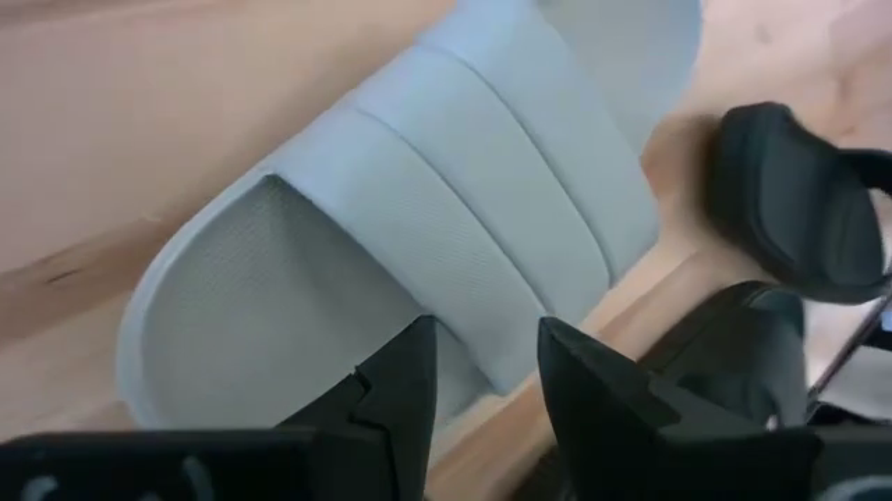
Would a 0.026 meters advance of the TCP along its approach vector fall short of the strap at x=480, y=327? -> No
